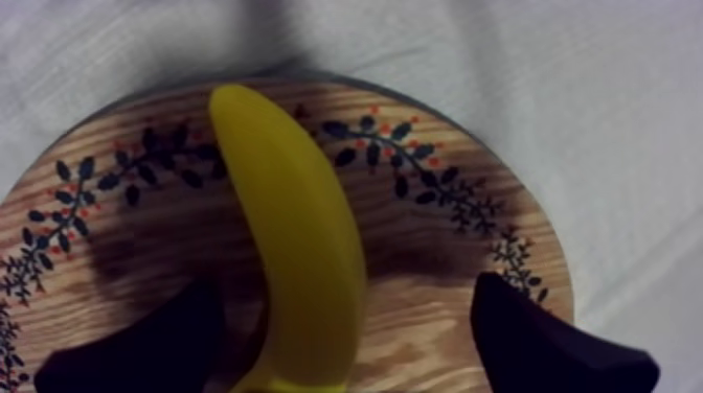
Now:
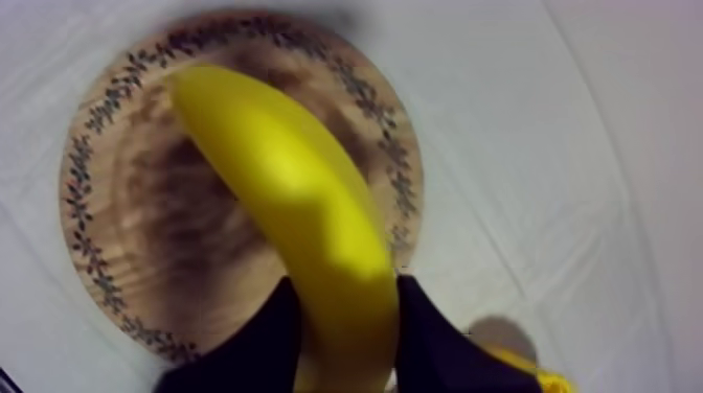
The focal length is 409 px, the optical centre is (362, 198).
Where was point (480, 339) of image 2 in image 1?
out of view
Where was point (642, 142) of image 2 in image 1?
out of view
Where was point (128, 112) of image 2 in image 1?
[69, 281]
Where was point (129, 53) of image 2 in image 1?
[58, 161]
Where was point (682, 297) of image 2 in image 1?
out of view
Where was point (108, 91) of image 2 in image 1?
[26, 233]
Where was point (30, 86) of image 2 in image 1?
out of view
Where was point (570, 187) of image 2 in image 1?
[679, 364]
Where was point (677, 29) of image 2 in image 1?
out of view
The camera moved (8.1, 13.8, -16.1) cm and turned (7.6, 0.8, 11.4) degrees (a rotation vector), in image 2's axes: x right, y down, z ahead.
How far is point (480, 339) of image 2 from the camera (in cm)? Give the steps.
Match in image 1: out of view, so can't triangulate
Depth ≈ 39.9 cm
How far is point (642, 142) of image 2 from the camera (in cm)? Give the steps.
Match in image 1: out of view, so can't triangulate
Depth ≈ 39.8 cm
